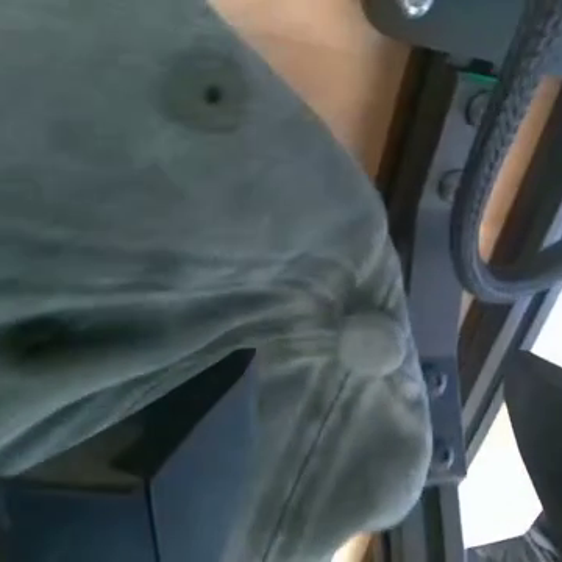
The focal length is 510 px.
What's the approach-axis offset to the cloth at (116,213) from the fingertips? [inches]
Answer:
0.2
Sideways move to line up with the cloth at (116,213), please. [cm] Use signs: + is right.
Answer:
-5.6
